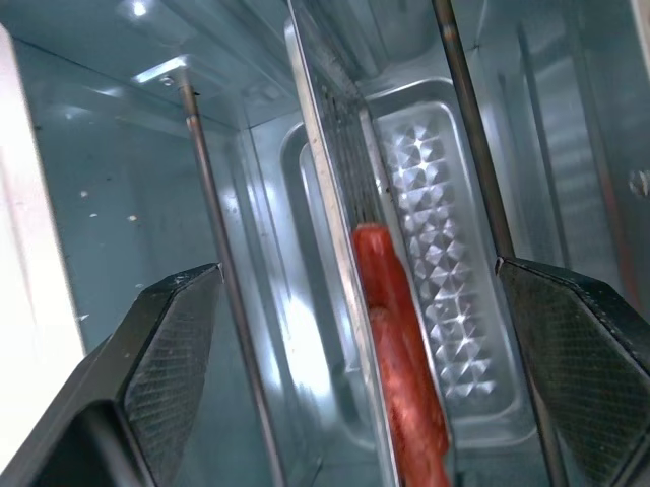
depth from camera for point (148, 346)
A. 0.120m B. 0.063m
B
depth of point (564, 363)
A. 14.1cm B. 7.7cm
B
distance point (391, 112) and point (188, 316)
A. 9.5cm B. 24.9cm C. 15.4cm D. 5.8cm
B
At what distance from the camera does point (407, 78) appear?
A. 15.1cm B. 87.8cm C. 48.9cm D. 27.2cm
D
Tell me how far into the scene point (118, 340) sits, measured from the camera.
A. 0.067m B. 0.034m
A
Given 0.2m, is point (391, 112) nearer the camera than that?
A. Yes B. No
B
